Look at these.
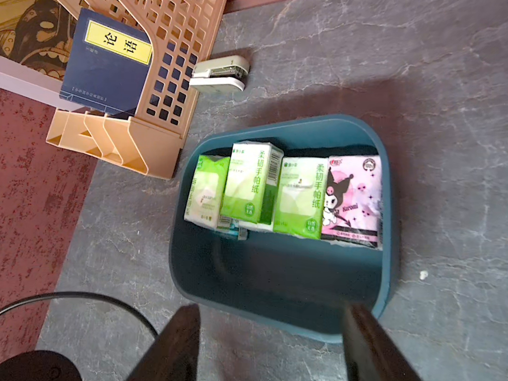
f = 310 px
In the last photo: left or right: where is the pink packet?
right

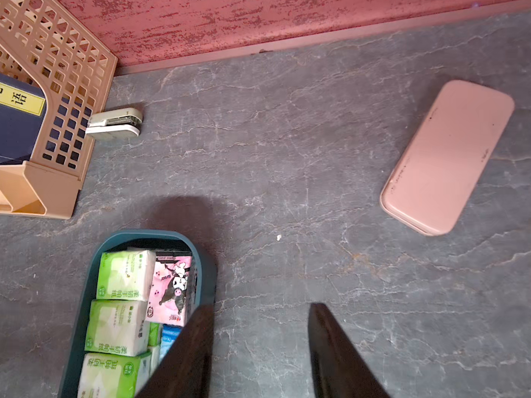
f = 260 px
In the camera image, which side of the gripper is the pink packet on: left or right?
left

